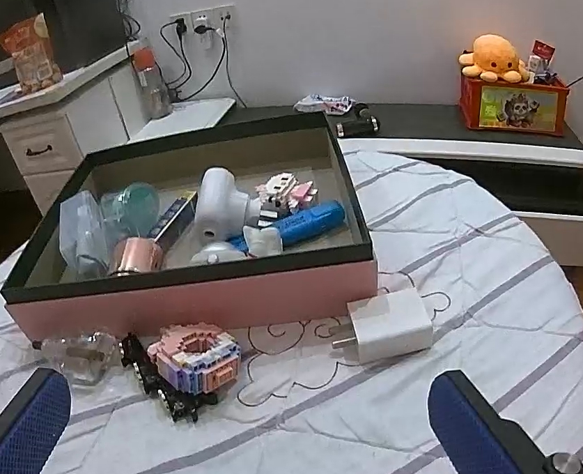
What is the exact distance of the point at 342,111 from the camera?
1326mm

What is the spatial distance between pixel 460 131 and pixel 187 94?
975mm

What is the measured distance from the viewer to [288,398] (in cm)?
24.8

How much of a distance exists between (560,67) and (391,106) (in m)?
0.64

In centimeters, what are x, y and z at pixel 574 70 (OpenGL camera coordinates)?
(99.0, 57.4, -116.3)

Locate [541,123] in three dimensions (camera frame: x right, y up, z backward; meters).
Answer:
(0.763, 0.343, -1.112)

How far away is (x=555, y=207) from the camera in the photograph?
1049 mm

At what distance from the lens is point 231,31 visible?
1.36 meters

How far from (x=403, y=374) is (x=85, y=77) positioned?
1.24 metres

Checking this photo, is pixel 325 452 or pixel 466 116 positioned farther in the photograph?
pixel 466 116

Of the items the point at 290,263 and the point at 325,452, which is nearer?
the point at 325,452

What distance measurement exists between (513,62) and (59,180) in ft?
4.64

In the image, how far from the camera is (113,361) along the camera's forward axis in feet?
0.93

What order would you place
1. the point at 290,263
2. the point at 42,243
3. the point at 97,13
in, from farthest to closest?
1. the point at 97,13
2. the point at 42,243
3. the point at 290,263

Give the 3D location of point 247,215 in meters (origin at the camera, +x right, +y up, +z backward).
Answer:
(-0.036, 0.017, -0.353)

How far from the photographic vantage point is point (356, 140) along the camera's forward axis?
118.6 cm

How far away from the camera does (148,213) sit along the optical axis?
37.9cm

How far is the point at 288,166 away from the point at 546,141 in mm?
1005

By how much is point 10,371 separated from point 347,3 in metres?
1.35

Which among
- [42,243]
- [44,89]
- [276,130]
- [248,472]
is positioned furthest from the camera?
[44,89]

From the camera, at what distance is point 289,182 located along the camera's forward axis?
1.273ft

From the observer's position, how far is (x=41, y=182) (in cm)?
122.3
